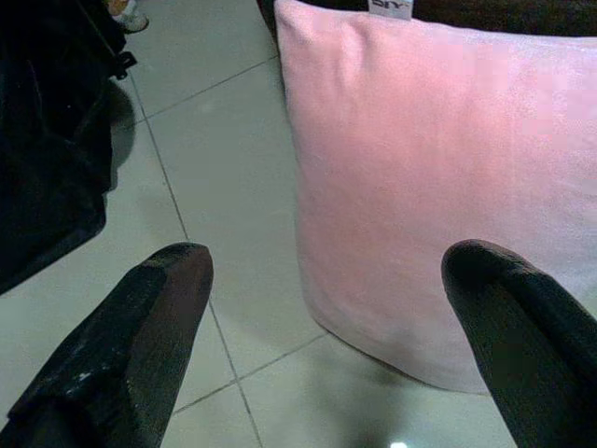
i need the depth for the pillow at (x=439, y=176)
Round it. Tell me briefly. Looks like 23 cm.
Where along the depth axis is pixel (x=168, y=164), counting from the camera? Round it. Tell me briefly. The depth is 74 cm.
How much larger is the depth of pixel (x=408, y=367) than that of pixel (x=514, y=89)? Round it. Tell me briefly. Pixel (x=408, y=367) is 19 cm farther back.
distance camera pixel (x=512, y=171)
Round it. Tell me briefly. The camera is 21 cm from pixel (x=512, y=171).
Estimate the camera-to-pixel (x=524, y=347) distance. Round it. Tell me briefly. Somewhere near 7 cm.
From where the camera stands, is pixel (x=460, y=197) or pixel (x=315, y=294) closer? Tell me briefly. It looks like pixel (x=460, y=197) is nearer.
